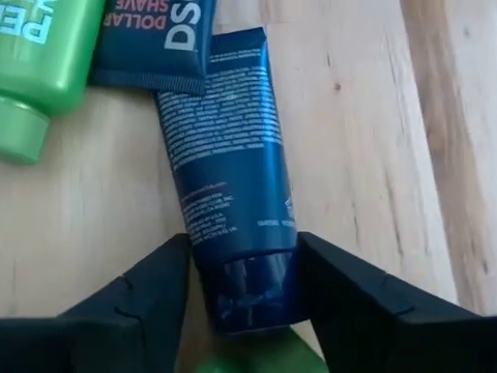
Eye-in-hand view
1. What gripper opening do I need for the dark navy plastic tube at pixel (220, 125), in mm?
33 mm
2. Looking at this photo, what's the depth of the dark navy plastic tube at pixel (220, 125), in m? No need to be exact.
0.10 m
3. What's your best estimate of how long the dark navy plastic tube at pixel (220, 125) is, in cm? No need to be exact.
8 cm
